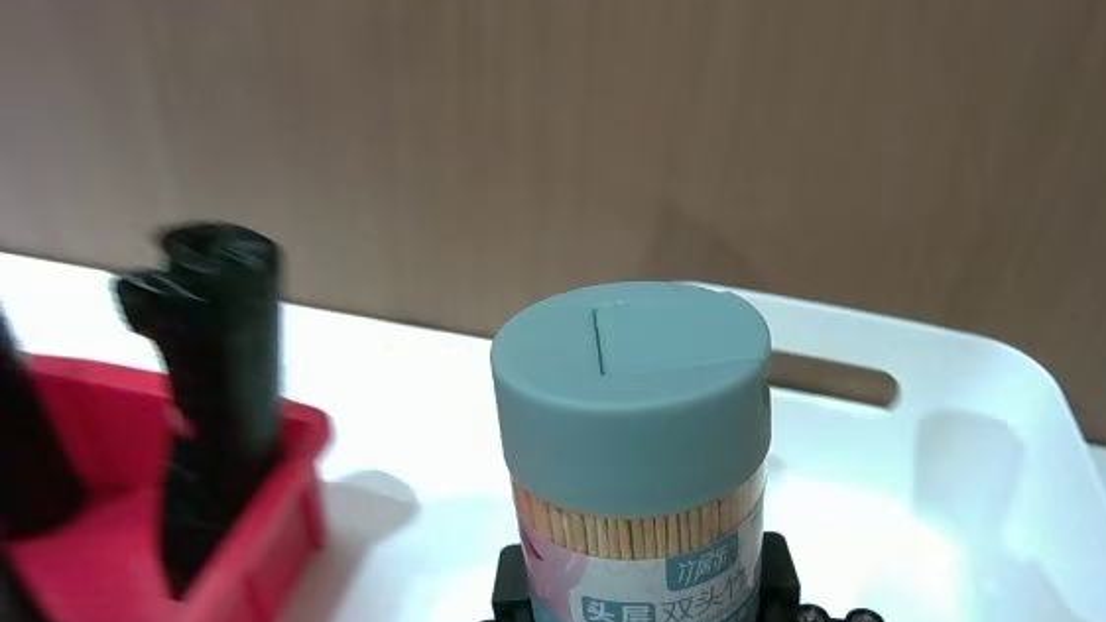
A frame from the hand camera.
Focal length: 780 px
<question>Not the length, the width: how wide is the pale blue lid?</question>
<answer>Approximately 41 mm.</answer>
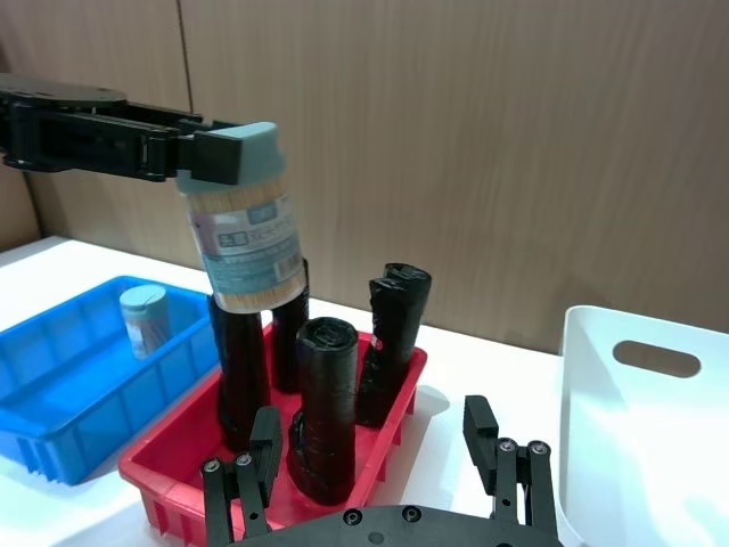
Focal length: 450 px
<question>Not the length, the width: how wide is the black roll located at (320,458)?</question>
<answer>Approximately 41 mm.</answer>
